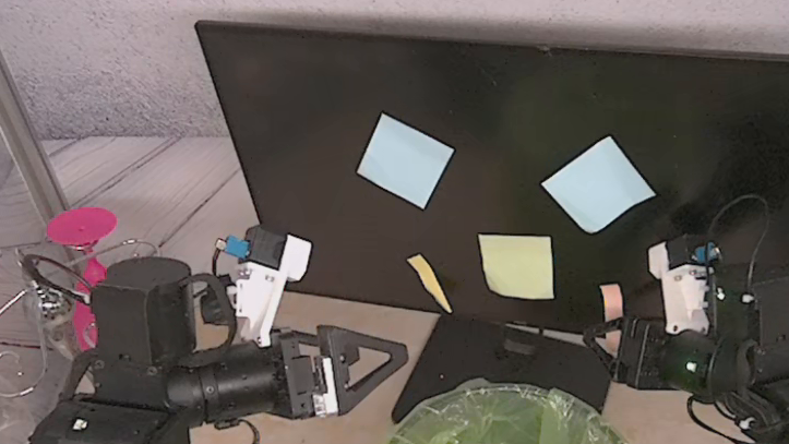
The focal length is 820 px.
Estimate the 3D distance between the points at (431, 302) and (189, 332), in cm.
39.9
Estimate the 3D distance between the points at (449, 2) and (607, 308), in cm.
39.8
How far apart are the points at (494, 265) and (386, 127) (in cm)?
19.0
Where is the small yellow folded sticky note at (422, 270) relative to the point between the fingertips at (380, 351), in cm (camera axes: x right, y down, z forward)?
3.1, -9.0, 23.2
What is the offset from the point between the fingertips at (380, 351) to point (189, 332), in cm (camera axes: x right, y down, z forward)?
-12.6, -1.5, -11.3
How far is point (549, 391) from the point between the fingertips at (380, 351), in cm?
17.8
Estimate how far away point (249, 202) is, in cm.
91.9
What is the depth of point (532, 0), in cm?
93.9
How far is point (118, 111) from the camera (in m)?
1.05
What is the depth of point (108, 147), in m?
1.09
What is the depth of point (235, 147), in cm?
86.6
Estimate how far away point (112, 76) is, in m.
1.01
